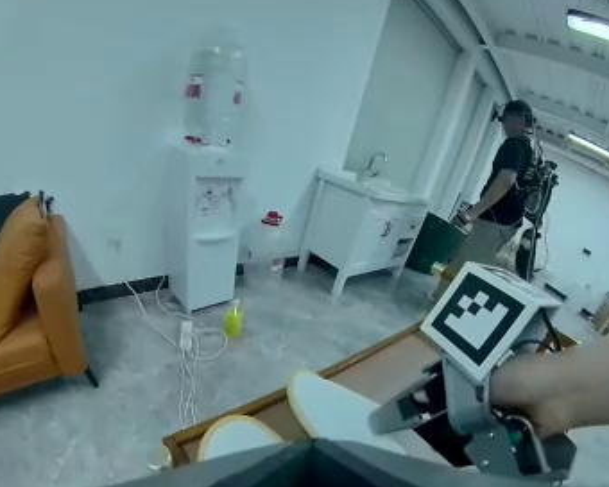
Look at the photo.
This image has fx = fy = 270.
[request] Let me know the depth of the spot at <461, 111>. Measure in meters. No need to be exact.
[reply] Approximately 2.95 m.
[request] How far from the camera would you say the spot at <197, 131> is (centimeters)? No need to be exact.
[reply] Approximately 120 cm.
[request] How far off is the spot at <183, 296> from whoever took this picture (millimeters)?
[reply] Looks like 1400 mm.
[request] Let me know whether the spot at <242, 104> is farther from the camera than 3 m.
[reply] no
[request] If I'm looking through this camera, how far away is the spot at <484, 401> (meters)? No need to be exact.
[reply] Maybe 0.13 m.
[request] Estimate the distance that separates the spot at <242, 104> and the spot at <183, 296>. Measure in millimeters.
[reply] approx 1033 mm
